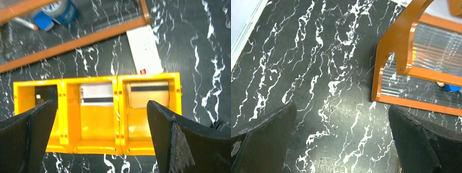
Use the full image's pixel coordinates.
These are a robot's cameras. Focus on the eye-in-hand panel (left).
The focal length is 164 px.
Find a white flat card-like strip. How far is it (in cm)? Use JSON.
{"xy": [145, 48], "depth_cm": 36.1}
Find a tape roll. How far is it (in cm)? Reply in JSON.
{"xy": [58, 9], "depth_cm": 35.3}
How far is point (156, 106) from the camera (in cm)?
12.3
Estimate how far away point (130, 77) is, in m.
0.32
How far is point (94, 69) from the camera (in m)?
0.42
